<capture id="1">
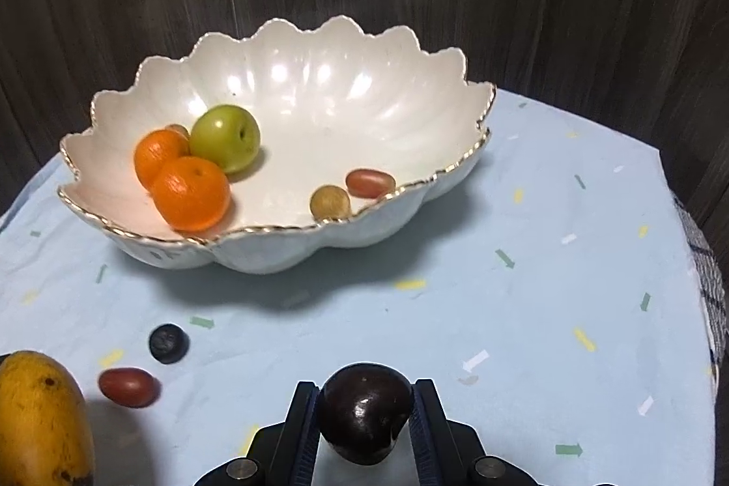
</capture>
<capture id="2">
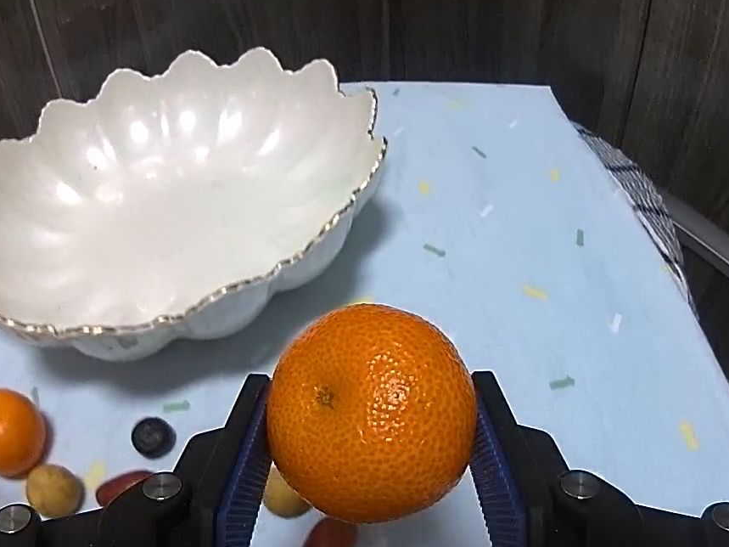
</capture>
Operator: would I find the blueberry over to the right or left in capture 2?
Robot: Left
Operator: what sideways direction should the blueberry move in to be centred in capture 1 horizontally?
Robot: Right
